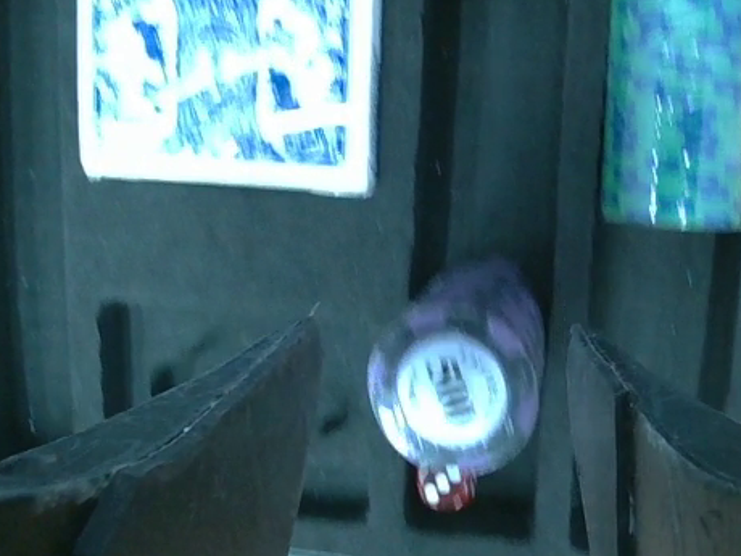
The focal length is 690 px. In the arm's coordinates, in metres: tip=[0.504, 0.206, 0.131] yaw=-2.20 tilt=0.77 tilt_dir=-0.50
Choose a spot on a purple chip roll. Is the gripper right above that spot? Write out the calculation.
Purple chip roll: at (458, 356)
Spot straight below the gripper: (449, 323)
Gap right in the image ~ 0.002 m
Gap up in the image ~ -0.007 m
Image right, in the arm's axes = (cos(yaw), sin(yaw)) = (cos(-2.20), sin(-2.20)) = (-0.589, -0.808)
Image up, in the arm's axes = (-sin(yaw), cos(yaw)) = (0.808, -0.589)
Move = gap right * image right + gap up * image up = 0.002 * (-0.589, -0.808) + (-0.007) * (0.808, -0.589) = (-0.007, 0.003) m
New position = tip + move = (0.504, 0.206) + (-0.007, 0.003) = (0.497, 0.209) m
Distance to move = sqrt((-0.007)**2 + 0.003**2) = 0.008 m
Lined up (within 0.02 m)? 0.008 < 0.02, so yes
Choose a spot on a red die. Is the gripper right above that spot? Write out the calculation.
Red die: at (453, 497)
Spot straight below the gripper: (449, 323)
Gap right in the image ~ -0.009 m
Gap up in the image ~ -0.068 m
Image right, in the arm's axes = (cos(yaw), sin(yaw)) = (cos(-2.20), sin(-2.20)) = (-0.589, -0.808)
Image up, in the arm's axes = (-sin(yaw), cos(yaw)) = (0.808, -0.589)
Move = gap right * image right + gap up * image up = -0.009 * (-0.589, -0.808) + (-0.068) * (0.808, -0.589) = (-0.050, 0.047) m
New position = tip + move = (0.504, 0.206) + (-0.050, 0.047) = (0.454, 0.253) m
Distance to move = sqrt((-0.050)**2 + 0.047**2) = 0.069 m
Lined up (within 0.02 m)? 0.069 >= 0.02, so no
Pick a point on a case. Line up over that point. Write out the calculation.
Case: at (21, 292)
Spot straight below the gripper: (449, 323)
Gap right in the image ~ -0.169 m
Gap up in the image ~ -0.007 m, ignoring height (the point only appears above the landing spot because of the viewpoint)
Image right, in the arm's axes = (cos(yaw), sin(yaw)) = (cos(-2.20), sin(-2.20)) = (-0.589, -0.808)
Image up, in the arm's axes = (-sin(yaw), cos(yaw)) = (0.808, -0.589)
Move = gap right * image right + gap up * image up = -0.169 * (-0.589, -0.808) + (-0.007) * (0.808, -0.589) = (0.094, 0.141) m
New position = tip + move = (0.504, 0.206) + (0.094, 0.141) = (0.598, 0.347) m
Distance to move = sqrt(0.094**2 + 0.141**2) = 0.169 m
Already lined up (within 0.02 m)? 0.169 >= 0.02, so no
